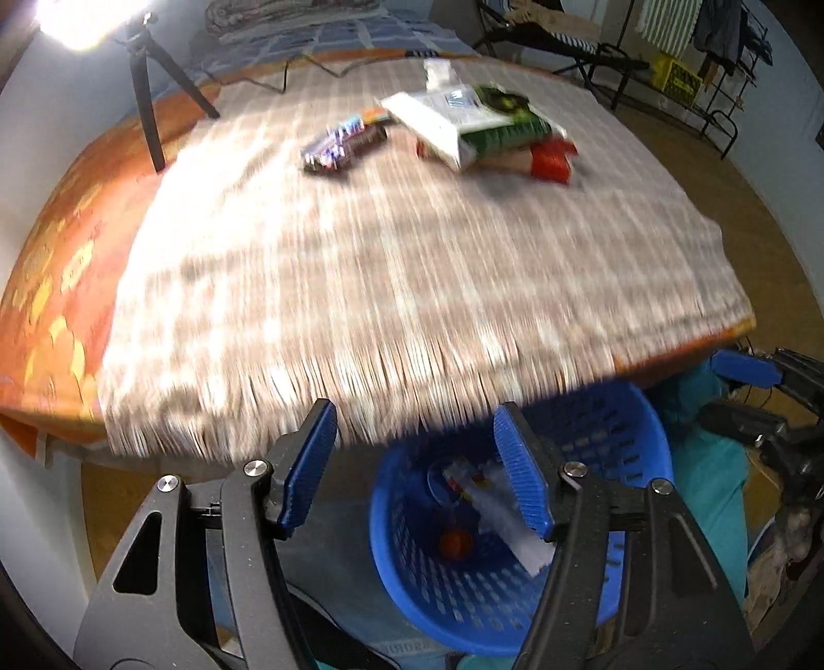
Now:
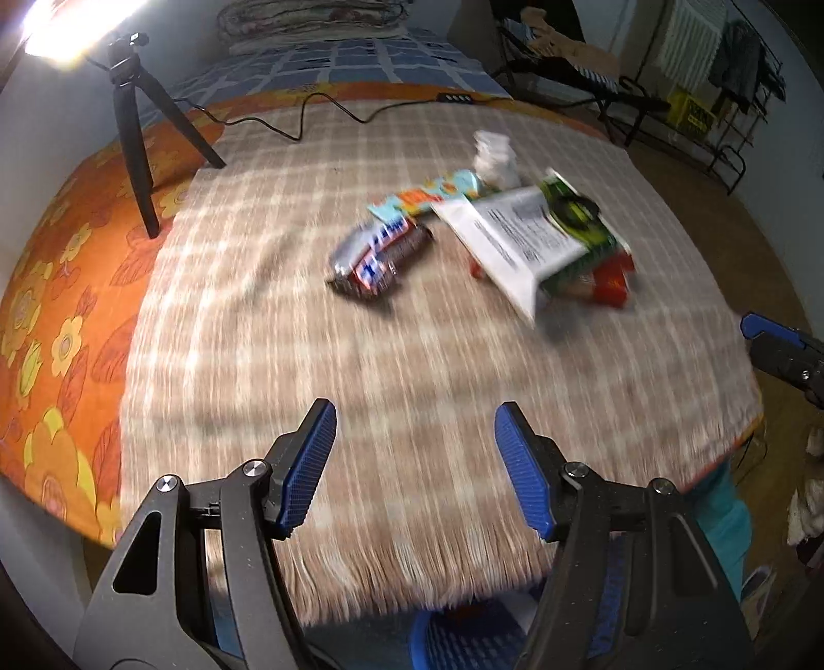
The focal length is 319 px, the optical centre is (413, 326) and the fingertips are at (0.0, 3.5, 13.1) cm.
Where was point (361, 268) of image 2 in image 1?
[324, 152]
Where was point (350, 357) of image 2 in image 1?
[311, 210]
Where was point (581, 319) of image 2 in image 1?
[523, 186]
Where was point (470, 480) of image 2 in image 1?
[411, 295]
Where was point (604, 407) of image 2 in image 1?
[553, 253]
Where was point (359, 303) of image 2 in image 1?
[322, 177]
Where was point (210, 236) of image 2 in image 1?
[207, 158]
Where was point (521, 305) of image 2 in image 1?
[448, 153]
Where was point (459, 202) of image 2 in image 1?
[399, 95]
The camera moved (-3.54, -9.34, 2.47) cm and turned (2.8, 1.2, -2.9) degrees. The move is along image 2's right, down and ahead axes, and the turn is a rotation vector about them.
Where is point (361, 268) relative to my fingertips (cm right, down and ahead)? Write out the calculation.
In image 1: (324, 152)
Lens distortion: too large to triangulate
Estimated depth ≈ 20.3 cm
Right of the camera = (x - centre x) · depth / focal length = (361 - 413) · 20.3 / 319 = -3.3 cm
Down from the camera = (y - centre y) · depth / focal length = (268 - 326) · 20.3 / 319 = -3.7 cm
Offset = (right, down, depth) - fingertips = (-3.3, -3.7, 20.3) - (0.0, 3.5, 13.1) = (-3.3, -7.2, 7.2) cm
Between the fingers? no
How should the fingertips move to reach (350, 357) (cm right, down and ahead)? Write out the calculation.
In image 1: (311, 210)
Lens distortion: too large to triangulate
Estimated depth ≈ 18.2 cm
Right of the camera = (x - centre x) · depth / focal length = (350 - 413) · 18.2 / 319 = -3.6 cm
Down from the camera = (y - centre y) · depth / focal length = (357 - 326) · 18.2 / 319 = 1.8 cm
Offset = (right, down, depth) - fingertips = (-3.6, 1.8, 18.2) - (0.0, 3.5, 13.1) = (-3.6, -1.7, 5.1) cm
Between the fingers? no
